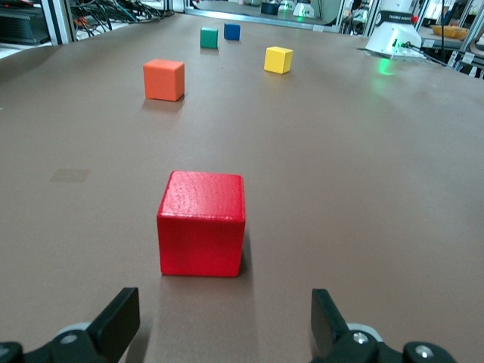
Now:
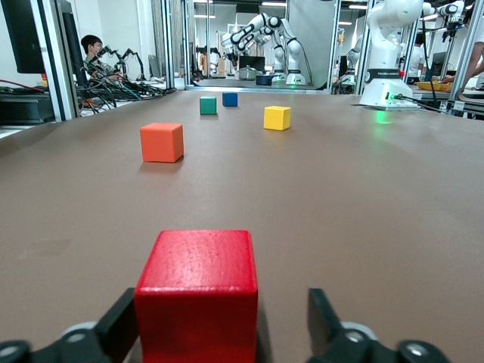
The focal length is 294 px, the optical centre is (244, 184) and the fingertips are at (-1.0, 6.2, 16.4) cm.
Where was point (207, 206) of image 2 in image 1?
[206, 148]
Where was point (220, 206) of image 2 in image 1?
[218, 149]
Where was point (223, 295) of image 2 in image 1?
[220, 222]
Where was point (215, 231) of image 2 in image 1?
[215, 174]
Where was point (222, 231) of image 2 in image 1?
[221, 175]
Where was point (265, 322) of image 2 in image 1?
[248, 244]
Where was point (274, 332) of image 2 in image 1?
[254, 252]
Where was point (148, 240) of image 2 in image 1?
[156, 176]
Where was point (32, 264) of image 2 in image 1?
[61, 188]
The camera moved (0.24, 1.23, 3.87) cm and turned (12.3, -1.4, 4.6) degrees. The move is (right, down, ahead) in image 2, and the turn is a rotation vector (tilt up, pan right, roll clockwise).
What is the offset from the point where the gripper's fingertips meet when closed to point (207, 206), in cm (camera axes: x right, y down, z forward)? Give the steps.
Match in image 1: (206, 148)
Lens distortion: small
With the camera's turn undone = (206, 148) rotated by (-12.3, 1.4, -4.6) degrees = (213, 214)
Shift in y = 214 - 206 = 8 px, too small to triangulate
Depth ≈ 29.7 cm
Right of the camera = (x - centre x) × depth / focal length = (207 - 244) × 29.7 / 294 = -3.7 cm
Down from the camera = (y - centre y) × depth / focal length = (206 - 184) × 29.7 / 294 = 2.2 cm
Offset = (right, down, depth) - fingertips = (-3.7, 2.2, 29.7) - (-1.0, 6.2, 16.4) = (-2.7, -4.0, 13.3) cm
Is that point where the fingertips would close? no
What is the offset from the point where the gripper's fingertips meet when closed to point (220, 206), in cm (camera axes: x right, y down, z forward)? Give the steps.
Match in image 1: (218, 149)
Lens distortion: small
With the camera's turn undone = (218, 149) rotated by (-12.3, 1.4, -4.6) degrees = (225, 214)
Shift in y = 214 - 206 = 8 px, too small to triangulate
Depth ≈ 29.8 cm
Right of the camera = (x - centre x) × depth / focal length = (220 - 244) × 29.8 / 294 = -2.4 cm
Down from the camera = (y - centre y) × depth / focal length = (206 - 184) × 29.8 / 294 = 2.2 cm
Offset = (right, down, depth) - fingertips = (-2.4, 2.2, 29.8) - (-1.0, 6.2, 16.4) = (-1.4, -4.0, 13.4) cm
Is that point where the fingertips would close? no
